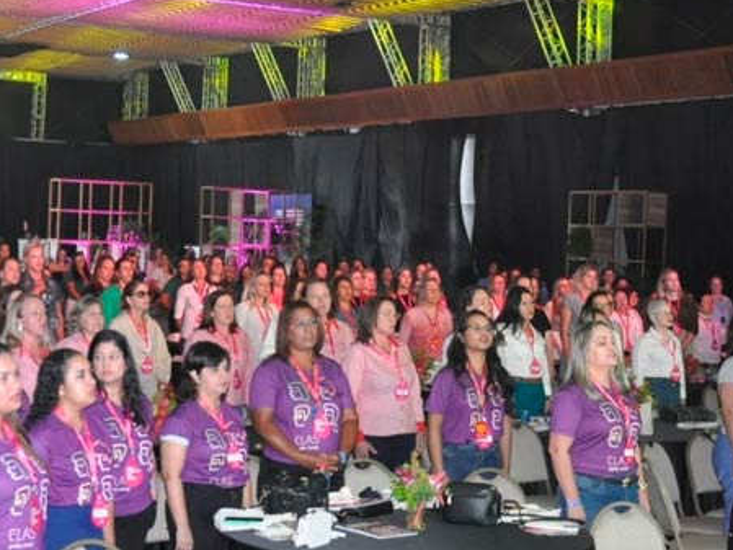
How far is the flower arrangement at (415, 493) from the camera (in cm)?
595.3
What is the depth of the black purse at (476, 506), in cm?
615.4
